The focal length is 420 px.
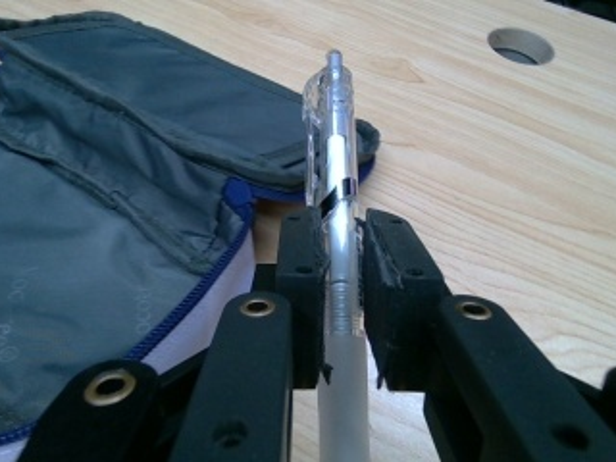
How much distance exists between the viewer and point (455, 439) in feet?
0.208

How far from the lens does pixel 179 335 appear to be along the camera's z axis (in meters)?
0.131

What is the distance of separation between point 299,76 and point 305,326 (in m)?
0.231

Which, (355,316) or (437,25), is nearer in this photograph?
(355,316)

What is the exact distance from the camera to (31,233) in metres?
0.183

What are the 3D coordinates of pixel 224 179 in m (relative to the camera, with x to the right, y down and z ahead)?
(-0.034, -0.021, 0.171)

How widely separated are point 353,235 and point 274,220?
0.366ft

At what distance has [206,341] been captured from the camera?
14.1cm

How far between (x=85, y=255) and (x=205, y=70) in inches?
4.91

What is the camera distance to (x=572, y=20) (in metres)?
0.342

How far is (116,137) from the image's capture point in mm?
191

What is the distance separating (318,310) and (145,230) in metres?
0.133

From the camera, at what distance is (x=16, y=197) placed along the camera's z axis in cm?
19.4

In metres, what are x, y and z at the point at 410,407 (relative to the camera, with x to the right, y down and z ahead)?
(0.040, 0.068, 0.161)

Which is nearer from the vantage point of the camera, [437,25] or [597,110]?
[597,110]

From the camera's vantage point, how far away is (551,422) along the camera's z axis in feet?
0.158

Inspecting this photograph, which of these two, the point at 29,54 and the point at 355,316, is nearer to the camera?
the point at 355,316

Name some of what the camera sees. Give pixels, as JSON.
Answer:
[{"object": "clear plastic pen", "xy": [337, 162]}]
